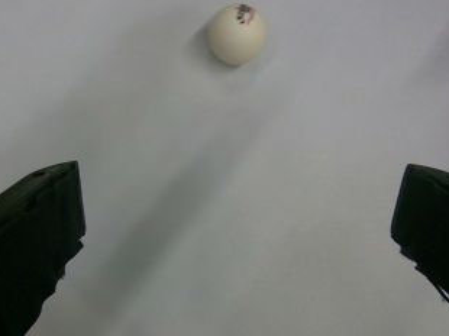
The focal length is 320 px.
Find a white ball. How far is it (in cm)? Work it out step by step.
Location: (235, 35)
Endpoints: (207, 41), (265, 29)
Size in the image = √((265 − 207)² + (41 − 29)²) = 59 px
True size ≈ 4.0 cm
Distance = focal length × true size / size in the image = 320 × 4.0 / 59 = 21.7 cm
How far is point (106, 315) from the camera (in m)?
0.20
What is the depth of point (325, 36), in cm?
24.9
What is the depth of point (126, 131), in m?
0.22
